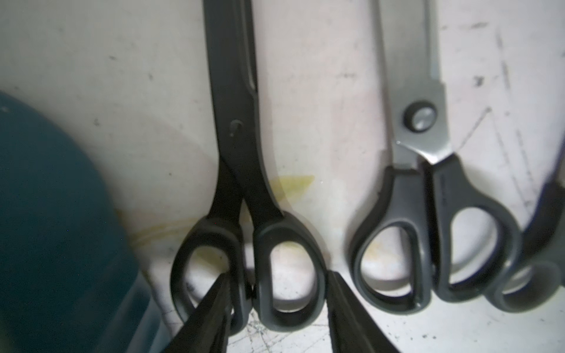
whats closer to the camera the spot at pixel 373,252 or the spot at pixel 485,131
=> The spot at pixel 485,131
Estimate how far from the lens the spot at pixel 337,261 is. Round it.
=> Approx. 9cm
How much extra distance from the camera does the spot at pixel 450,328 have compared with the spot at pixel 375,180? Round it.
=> Approx. 4cm
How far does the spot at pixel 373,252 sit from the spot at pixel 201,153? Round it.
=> Approx. 9cm
